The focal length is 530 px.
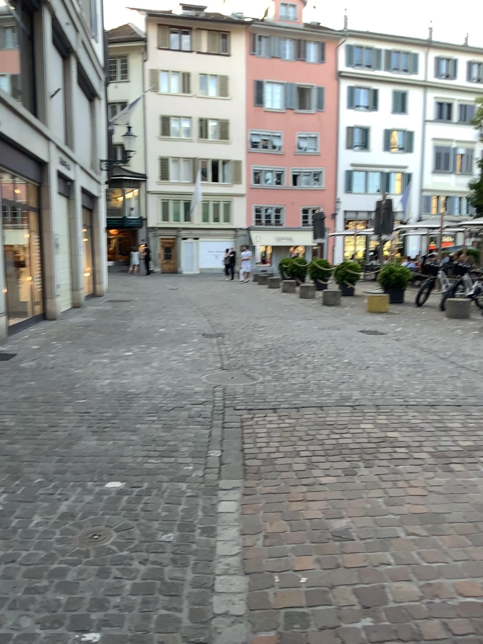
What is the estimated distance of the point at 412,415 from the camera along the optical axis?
4.34m

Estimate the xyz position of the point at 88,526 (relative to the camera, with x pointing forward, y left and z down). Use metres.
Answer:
(2.62, 0.75, 1.04)

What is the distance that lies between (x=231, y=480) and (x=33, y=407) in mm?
2222

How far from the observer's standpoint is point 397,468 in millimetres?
3264

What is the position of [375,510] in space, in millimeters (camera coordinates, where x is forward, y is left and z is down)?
(2732, -687, 1002)

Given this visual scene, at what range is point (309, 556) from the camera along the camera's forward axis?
7.74ft

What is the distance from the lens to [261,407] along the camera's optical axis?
15.6 feet

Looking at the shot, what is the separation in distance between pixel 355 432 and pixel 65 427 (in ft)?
7.20

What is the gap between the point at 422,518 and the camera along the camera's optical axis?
2.63 meters

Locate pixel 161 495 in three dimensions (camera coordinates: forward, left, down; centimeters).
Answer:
(298, 44, 101)

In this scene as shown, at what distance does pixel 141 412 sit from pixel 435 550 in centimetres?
280

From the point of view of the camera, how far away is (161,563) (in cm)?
232

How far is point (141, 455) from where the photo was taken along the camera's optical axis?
358 cm

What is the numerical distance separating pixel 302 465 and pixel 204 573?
1.26 meters

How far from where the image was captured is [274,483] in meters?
3.14

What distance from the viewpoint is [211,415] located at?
4.55 metres

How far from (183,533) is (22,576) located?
729 mm
